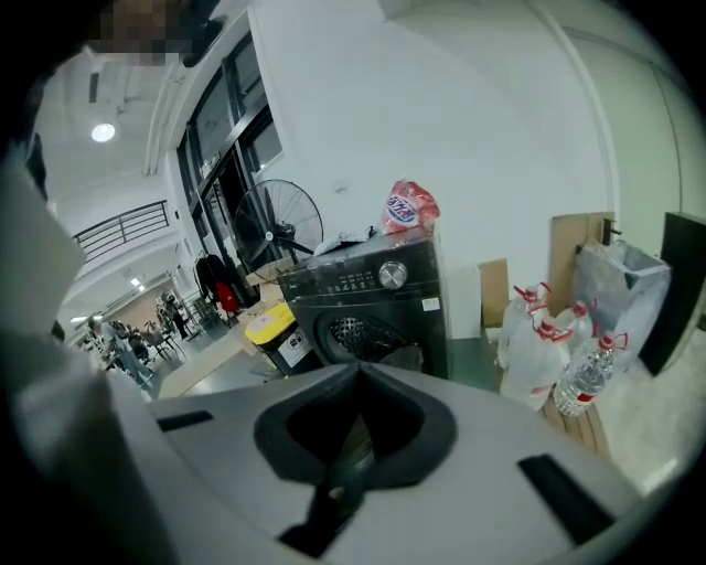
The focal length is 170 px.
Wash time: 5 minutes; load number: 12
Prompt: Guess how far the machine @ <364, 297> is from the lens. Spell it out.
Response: Four hundred sixty-nine millimetres.

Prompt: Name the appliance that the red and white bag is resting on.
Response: the black washing machine

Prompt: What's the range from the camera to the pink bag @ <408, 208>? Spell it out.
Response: Five hundred seventy-nine millimetres.

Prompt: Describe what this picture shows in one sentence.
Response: A wide-angle gripper view of an indoor space with a black front-loading washing machine, a black fan, large plastic bottles with red handles and some cardboard against a white wall.

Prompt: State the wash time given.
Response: 5 minutes

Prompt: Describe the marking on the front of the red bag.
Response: a blue and white oval logo

